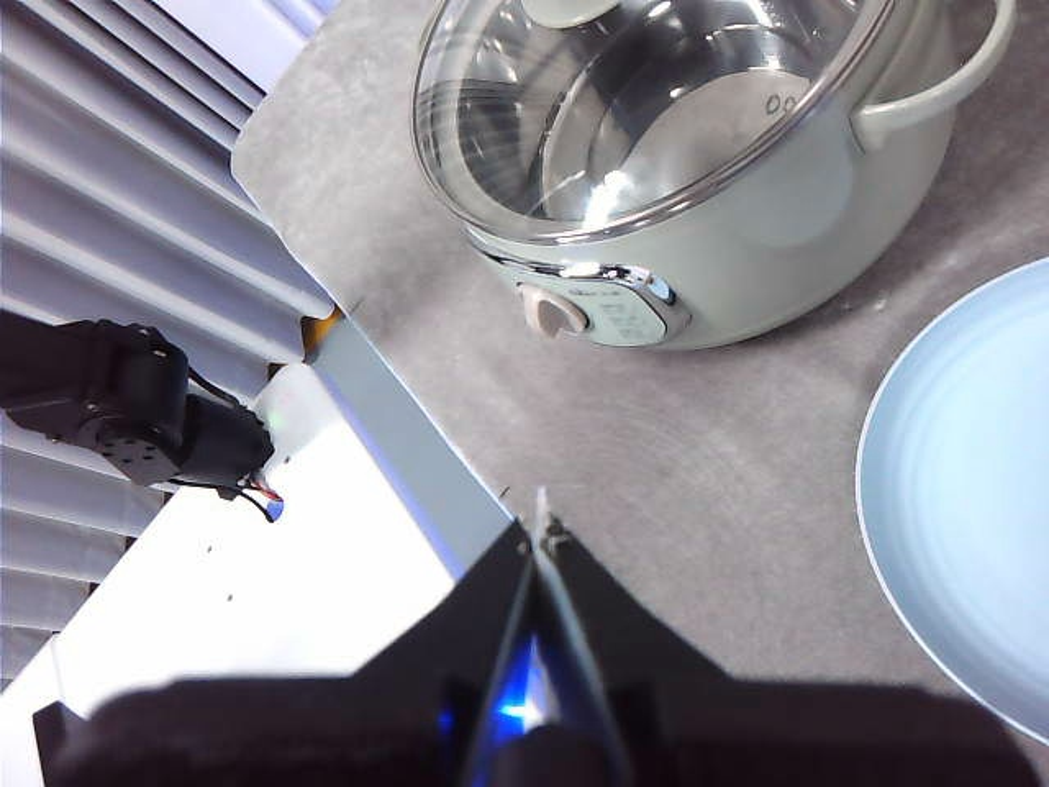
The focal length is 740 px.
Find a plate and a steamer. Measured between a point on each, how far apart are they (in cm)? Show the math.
Plate: at (967, 494), depth ≈ 31.2 cm
Steamer: at (722, 182), depth ≈ 27.8 cm
Offset across the image ≈ 16.5 cm
Depth offset = 31.2 − 27.8 = 3.4 cm
Total distance = √(offset across the image² + depth offset²) = √(16.5² + 3.4²) = 16.8 cm
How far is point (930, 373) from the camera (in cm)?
32.7
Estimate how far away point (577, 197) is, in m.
0.44
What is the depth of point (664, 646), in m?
0.09
